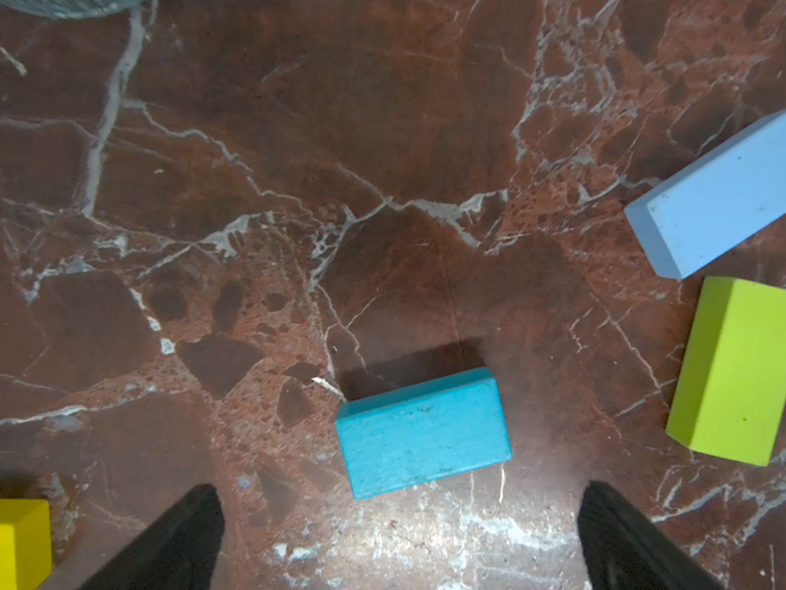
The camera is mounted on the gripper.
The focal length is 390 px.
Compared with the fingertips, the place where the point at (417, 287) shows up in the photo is higher.
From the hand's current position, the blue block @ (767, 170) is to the right.
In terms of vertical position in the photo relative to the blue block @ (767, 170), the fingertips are further down.
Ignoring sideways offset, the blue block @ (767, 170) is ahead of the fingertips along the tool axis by 7.4 centimeters.
